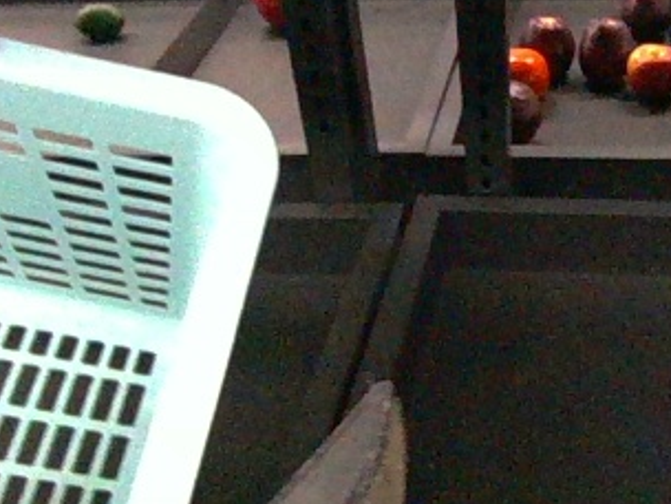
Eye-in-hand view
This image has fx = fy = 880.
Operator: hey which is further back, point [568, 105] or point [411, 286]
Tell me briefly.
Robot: Farther: point [568, 105]
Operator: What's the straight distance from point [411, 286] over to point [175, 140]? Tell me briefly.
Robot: About 0.449 metres, straight-line.
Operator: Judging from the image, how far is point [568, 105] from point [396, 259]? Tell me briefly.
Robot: Roughly 0.381 metres in a straight line.
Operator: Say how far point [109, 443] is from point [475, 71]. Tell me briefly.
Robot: Straight line: 0.471 metres.
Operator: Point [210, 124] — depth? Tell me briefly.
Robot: Depth: 0.343 metres.
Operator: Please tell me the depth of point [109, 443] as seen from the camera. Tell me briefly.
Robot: The camera is 0.482 metres from point [109, 443].
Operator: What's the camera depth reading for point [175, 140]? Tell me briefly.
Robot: I'd estimate 0.356 metres.
